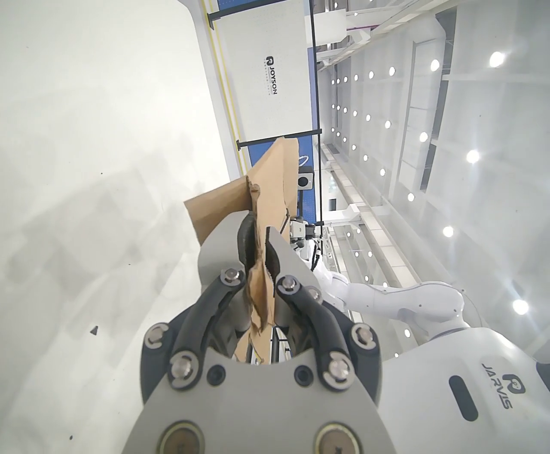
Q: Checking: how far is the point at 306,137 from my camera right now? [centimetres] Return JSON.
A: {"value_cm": 276.8}
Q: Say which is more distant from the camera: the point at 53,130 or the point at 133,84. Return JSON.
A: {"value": "point at 133,84"}
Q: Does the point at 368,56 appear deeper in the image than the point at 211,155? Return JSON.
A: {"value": true}
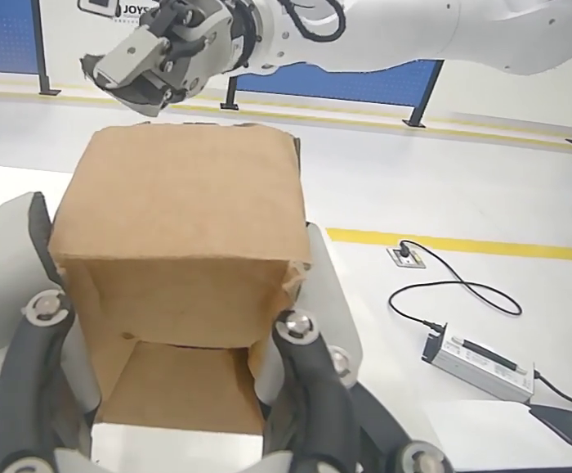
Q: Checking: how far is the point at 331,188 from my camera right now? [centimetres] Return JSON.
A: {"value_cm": 221.5}
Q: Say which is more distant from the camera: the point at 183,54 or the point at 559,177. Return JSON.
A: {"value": "point at 559,177"}
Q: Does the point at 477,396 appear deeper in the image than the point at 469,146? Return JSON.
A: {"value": false}
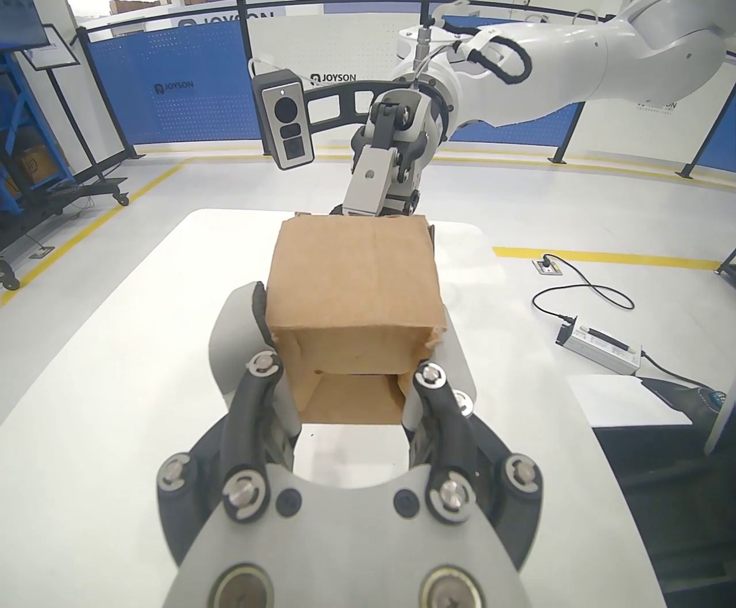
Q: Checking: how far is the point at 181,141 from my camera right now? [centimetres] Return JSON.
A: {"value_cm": 272.6}
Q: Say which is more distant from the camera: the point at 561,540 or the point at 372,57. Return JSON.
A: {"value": "point at 372,57"}
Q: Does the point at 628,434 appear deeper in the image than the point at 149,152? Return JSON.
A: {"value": false}
